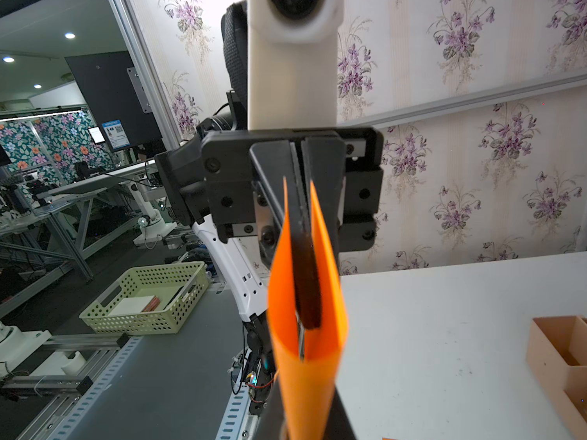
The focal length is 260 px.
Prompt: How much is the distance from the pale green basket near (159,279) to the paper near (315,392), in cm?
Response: 97.4 cm

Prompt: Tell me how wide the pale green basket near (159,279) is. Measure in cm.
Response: 31.8 cm

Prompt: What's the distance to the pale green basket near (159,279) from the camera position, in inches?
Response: 35.2 in

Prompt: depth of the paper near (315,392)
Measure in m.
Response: 0.056 m

